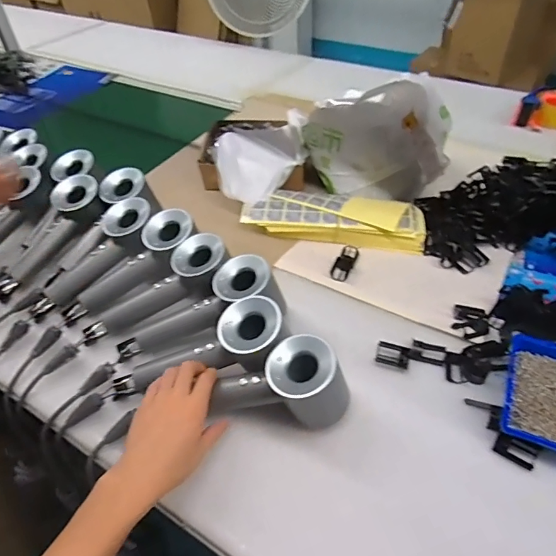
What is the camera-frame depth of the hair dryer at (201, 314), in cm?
59.5
